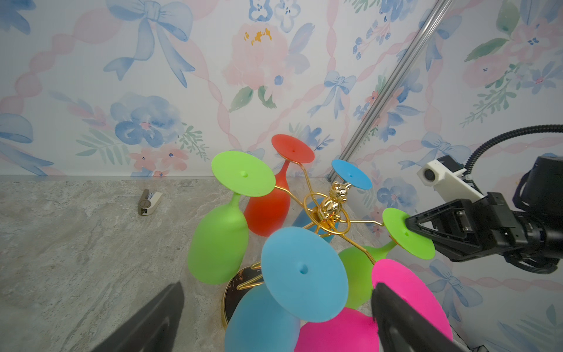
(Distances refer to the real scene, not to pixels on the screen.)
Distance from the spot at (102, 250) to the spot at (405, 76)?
104.8 centimeters
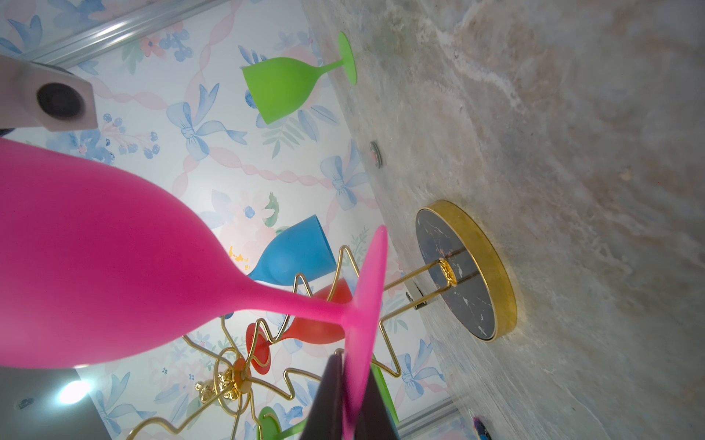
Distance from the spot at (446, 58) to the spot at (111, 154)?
81.9 centimeters
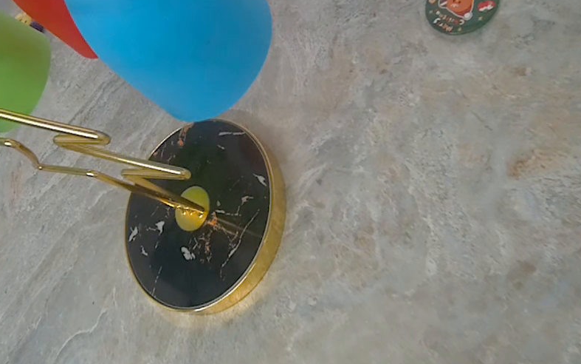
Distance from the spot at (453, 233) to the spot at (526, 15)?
15.0 centimeters
